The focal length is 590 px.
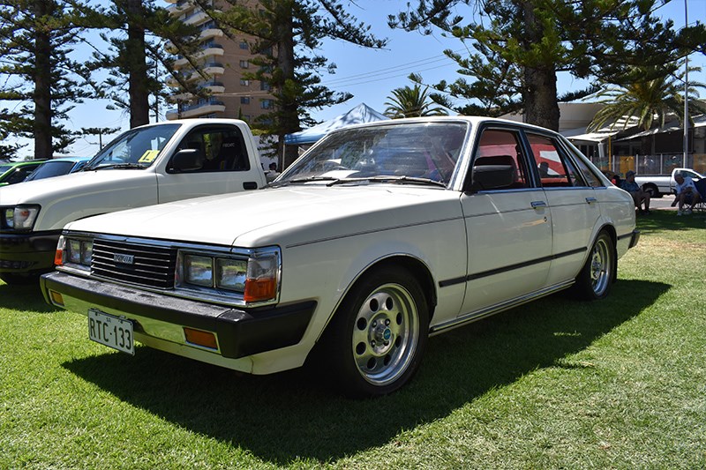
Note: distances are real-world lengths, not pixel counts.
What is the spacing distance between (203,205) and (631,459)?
247 cm

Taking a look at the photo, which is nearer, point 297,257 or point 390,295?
point 297,257

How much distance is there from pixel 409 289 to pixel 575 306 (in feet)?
8.32

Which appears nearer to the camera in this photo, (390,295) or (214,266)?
(214,266)

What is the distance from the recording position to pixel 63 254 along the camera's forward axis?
3.52 meters

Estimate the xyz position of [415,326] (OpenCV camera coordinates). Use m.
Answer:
(0.34, 0.50, 3.26)

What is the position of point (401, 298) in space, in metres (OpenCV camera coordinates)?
(0.26, 0.34, 3.18)

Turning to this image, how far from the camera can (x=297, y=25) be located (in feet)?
58.3

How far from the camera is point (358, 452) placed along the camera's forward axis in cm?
255

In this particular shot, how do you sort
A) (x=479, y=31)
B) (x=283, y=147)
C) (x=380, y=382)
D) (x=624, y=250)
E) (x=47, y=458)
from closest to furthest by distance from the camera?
(x=47, y=458)
(x=380, y=382)
(x=624, y=250)
(x=479, y=31)
(x=283, y=147)

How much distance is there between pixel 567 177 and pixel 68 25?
16.5 metres

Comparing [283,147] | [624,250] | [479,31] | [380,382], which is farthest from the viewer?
[283,147]

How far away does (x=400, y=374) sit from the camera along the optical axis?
3193 millimetres

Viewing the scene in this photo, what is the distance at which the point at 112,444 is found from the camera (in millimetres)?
2629

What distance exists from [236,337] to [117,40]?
1580 cm

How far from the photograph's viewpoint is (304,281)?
2645 millimetres

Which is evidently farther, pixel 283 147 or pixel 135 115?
pixel 283 147

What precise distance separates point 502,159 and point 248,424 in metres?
2.31

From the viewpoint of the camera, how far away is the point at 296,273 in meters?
2.61

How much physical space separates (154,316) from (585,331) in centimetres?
310

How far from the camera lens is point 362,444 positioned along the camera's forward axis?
8.58ft

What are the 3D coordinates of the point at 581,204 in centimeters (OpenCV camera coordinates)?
(183, -25, 476)

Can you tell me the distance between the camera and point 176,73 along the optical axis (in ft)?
60.6
